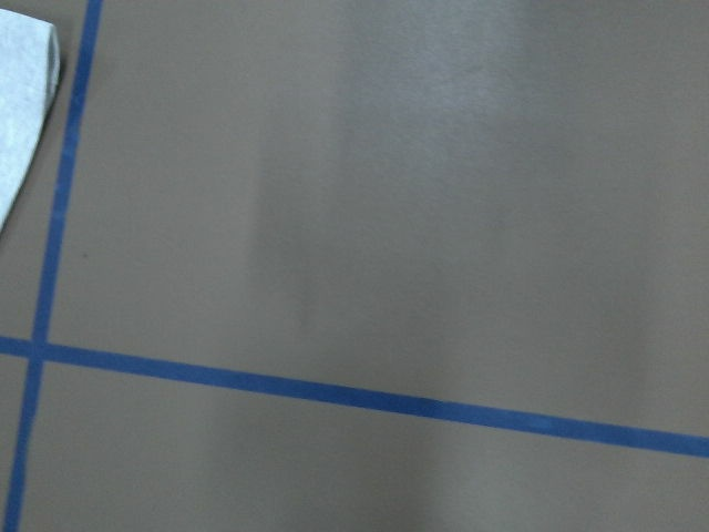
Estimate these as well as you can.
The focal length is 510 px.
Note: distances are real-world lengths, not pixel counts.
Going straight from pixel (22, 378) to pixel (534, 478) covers 289 mm.
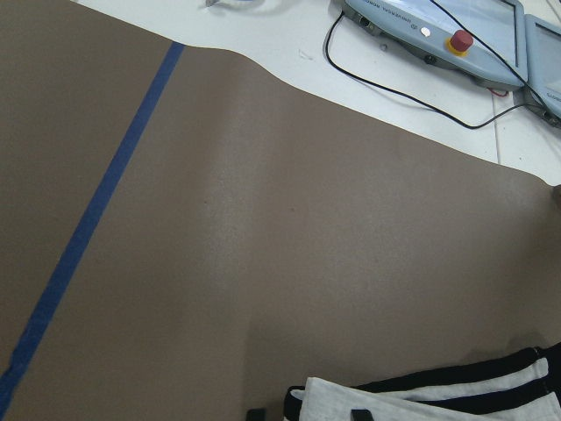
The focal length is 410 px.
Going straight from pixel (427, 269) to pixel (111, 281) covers 218 mm.
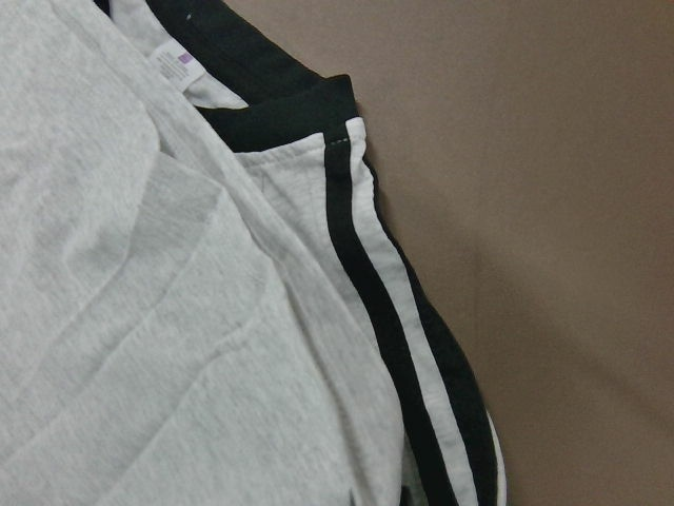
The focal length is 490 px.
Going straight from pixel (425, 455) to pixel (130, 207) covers 169 mm.
